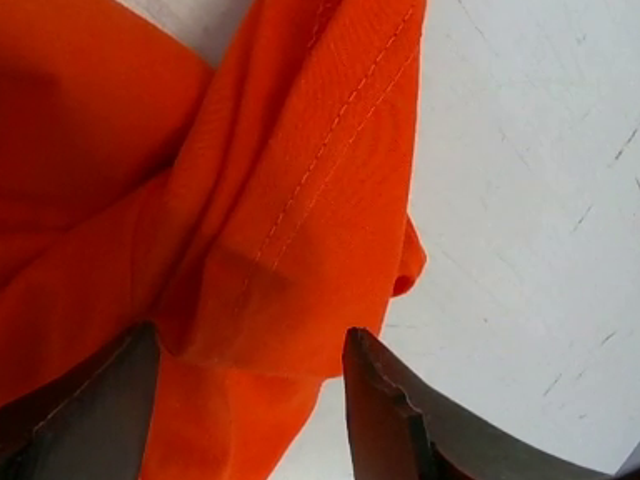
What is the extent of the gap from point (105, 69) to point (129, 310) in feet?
0.160

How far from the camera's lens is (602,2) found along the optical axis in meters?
0.232

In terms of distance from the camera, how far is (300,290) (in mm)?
156

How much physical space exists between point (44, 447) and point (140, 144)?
70mm

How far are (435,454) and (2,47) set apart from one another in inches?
3.58

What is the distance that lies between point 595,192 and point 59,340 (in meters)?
0.235

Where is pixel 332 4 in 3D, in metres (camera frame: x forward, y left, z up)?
(0.141, -0.002, 0.050)

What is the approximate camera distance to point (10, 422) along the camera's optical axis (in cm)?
8.5

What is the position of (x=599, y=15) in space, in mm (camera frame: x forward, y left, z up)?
(234, -96, 77)

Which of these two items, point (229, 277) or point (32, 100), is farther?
point (229, 277)

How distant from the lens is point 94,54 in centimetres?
11.5

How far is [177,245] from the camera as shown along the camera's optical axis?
136mm

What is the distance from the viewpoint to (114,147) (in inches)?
5.00

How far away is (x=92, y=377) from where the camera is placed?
0.105 m

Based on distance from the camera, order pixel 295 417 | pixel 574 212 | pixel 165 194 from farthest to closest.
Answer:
pixel 574 212 > pixel 295 417 > pixel 165 194

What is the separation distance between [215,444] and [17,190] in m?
0.080

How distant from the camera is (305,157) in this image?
14.3cm

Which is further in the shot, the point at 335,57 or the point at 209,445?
the point at 209,445

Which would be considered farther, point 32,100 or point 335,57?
point 335,57

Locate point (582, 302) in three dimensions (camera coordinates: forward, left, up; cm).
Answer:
(32.8, -12.8, -3.1)

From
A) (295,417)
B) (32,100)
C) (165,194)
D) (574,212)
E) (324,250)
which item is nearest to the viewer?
(32,100)

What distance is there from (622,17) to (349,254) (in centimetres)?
15.2

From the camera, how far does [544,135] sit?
0.809 ft
